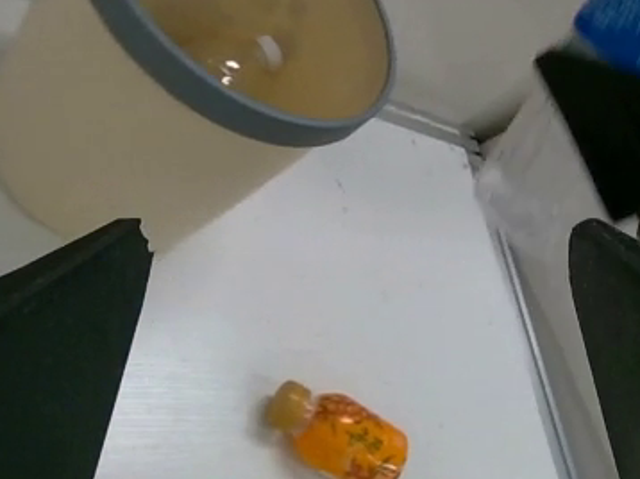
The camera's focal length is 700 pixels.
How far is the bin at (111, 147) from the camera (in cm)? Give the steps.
Actual span: about 21.4 cm
Edge pixels: (36, 0), (354, 130)
Span in pixels = sqrt((354 - 36)^2 + (130 - 0)^2) = 344 px
Distance from the camera = focal length * actual span / span in pixels = 700 * 21.4 / 344 = 43.5 cm
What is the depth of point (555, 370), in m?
0.906
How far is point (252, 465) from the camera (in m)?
0.557
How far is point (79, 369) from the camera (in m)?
0.117
